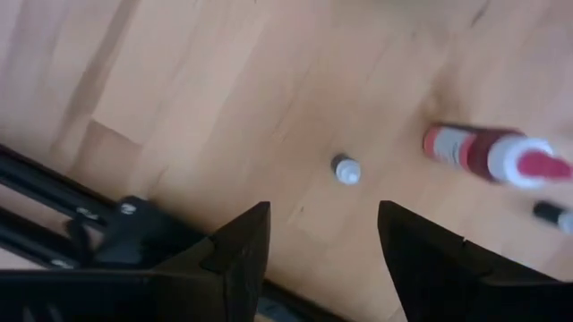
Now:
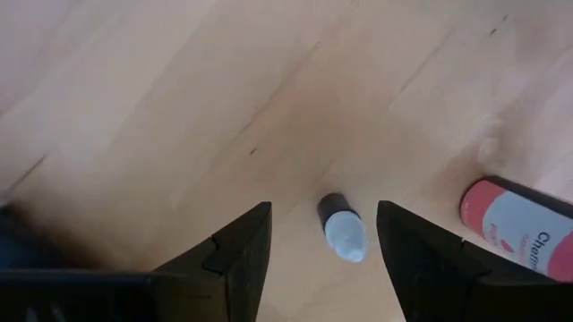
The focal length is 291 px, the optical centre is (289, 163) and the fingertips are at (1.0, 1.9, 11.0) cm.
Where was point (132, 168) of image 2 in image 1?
[215, 163]
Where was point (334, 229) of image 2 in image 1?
[340, 170]
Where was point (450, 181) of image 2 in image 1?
[413, 129]
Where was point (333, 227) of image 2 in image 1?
[340, 169]
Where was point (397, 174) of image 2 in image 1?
[377, 132]
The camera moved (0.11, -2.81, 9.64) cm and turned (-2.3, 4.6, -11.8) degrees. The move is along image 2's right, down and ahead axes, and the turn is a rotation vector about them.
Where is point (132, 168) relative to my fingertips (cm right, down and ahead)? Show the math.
Match in image 1: (215, 163)
Lens distortion: small
Without the rotation = (215, 163) rotated by (2.3, -4.6, 11.8) degrees = (192, 133)
Shift in x = 192 - 132 = 60 px
Pixels from centre = 192 - 289 = -97 px
Depth = (focal length * move right - pixels from centre * move ahead) / shift = (291 * 0.11 - (-97) * 9.64) / 60 = (32.01 - (-935.08)) / 60 = 967.09 / 60 = 16.1 cm
Right of the camera = (x - centre x) * depth / focal length = (132 - 289) * 16.1 / 291 = -8.7 cm
Down from the camera = (y - centre y) * depth / focal length = (168 - 163) * 16.1 / 291 = 0.3 cm
From the fingertips = (right, down, depth) - fingertips = (-8.7, 0.3, 16.1) - (1.0, 1.9, 11.0) = (-9.7, -1.6, 5.1) cm
Between the fingers? no
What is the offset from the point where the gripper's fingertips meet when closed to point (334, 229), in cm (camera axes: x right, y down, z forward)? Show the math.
Match in image 1: (340, 170)
Lens distortion: small
Without the rotation = (340, 170) rotated by (2.3, -4.6, 11.8) degrees = (315, 166)
Shift in y = 166 - 229 = -63 px
Pixels from centre = 166 - 163 = 3 px
Depth = (focal length * move down - pixels from centre * move ahead) / shift = (291 * (-2.81) - 3 * 9.64) / (-63) = (-817.71 - 28.92) / (-63) = -846.63 / (-63) = 13.4 cm
Right of the camera = (x - centre x) * depth / focal length = (334 - 289) * 13.4 / 291 = 2.1 cm
Down from the camera = (y - centre y) * depth / focal length = (229 - 163) * 13.4 / 291 = 3.0 cm
From the fingertips = (right, down, depth) - fingertips = (2.1, 3.0, 13.4) - (1.0, 1.9, 11.0) = (1.1, 1.1, 2.4) cm
Between the fingers? no
